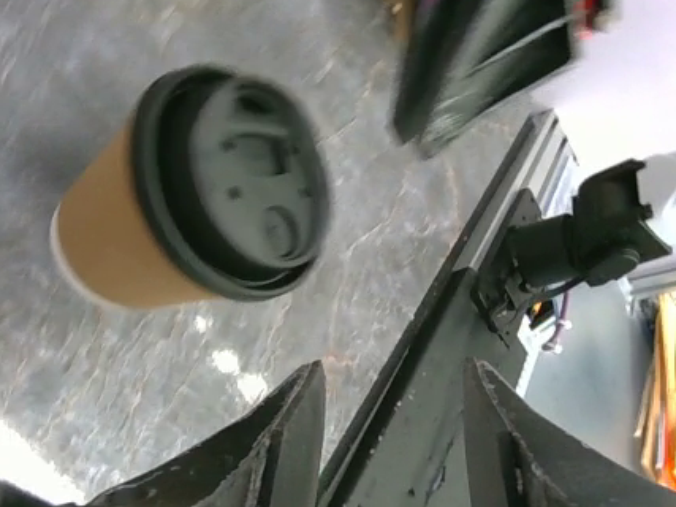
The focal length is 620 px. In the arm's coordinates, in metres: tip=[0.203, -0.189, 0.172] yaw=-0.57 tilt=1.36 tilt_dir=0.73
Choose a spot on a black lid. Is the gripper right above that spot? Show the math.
Black lid: pixel (236, 190)
Going straight down, the gripper lands at: (66, 433)
Offset right in the picture: about -0.001 m
Offset up in the picture: about 0.073 m
Picture right, in the arm's axes = (cos(yaw), sin(yaw)) = (cos(-0.57), sin(-0.57)) = (0.842, -0.540)
Picture up, in the arm's axes = (-sin(yaw), cos(yaw)) = (0.540, 0.842)
Move = offset right * picture right + offset up * picture up = -0.001 * (0.842, -0.540) + 0.073 * (0.540, 0.842) = (0.039, 0.062) m
New position = tip + move = (0.203, -0.189) + (0.039, 0.062) = (0.242, -0.127) m
Length of the move = sqrt(0.039^2 + 0.062^2) = 0.073 m
Lined up (within 0.02 m)? 0.073 >= 0.02, so no
